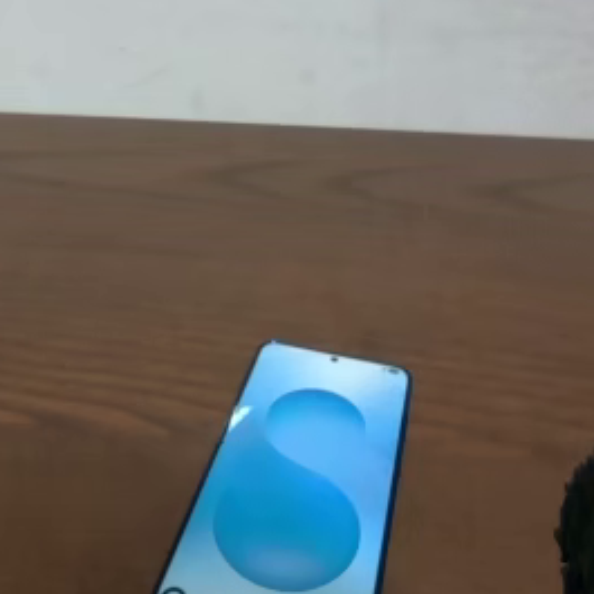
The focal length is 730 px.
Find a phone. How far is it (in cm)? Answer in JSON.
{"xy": [270, 574], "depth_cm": 25.6}
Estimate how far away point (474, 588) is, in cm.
26.1
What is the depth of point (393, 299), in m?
0.409
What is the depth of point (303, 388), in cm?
33.5
